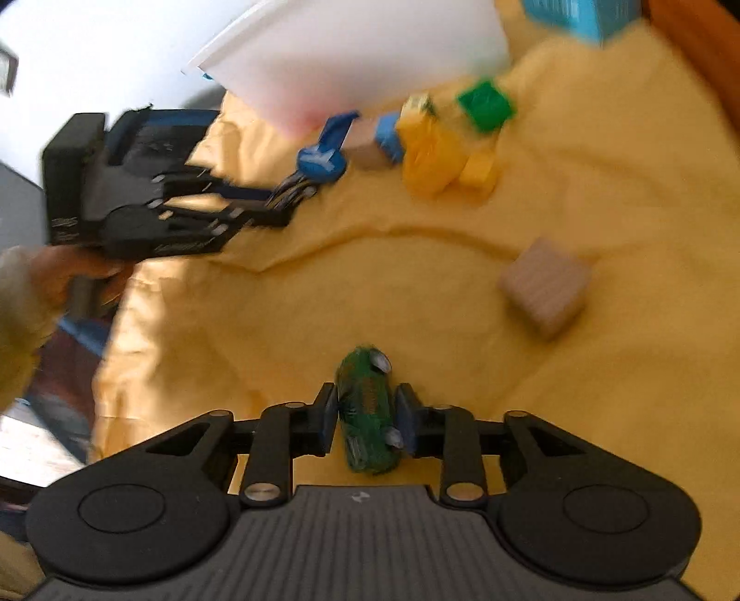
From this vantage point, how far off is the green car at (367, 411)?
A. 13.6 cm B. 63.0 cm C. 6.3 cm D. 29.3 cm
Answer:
A
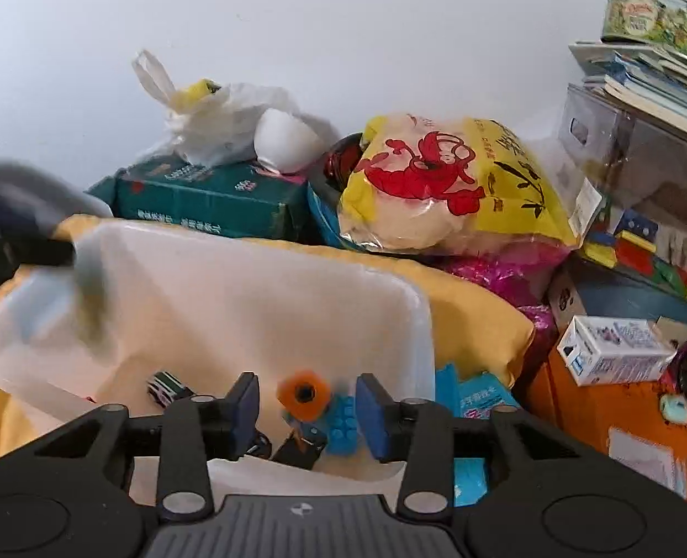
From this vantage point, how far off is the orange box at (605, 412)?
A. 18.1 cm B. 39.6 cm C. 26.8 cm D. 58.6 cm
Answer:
C
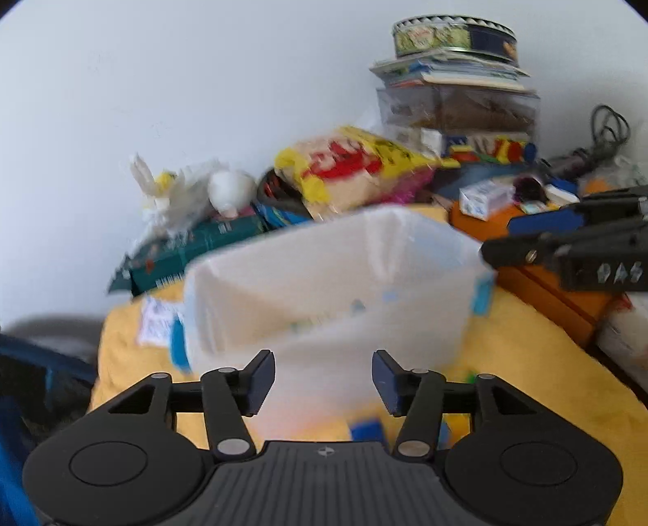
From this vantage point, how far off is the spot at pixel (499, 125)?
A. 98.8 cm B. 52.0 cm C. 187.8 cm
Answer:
B
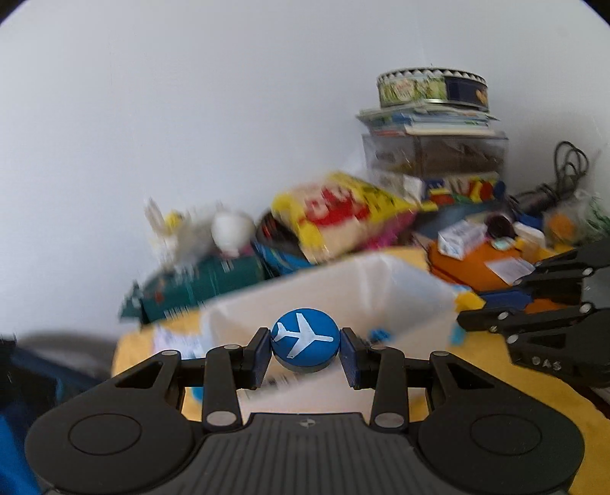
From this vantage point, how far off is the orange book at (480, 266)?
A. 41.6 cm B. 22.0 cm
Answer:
A
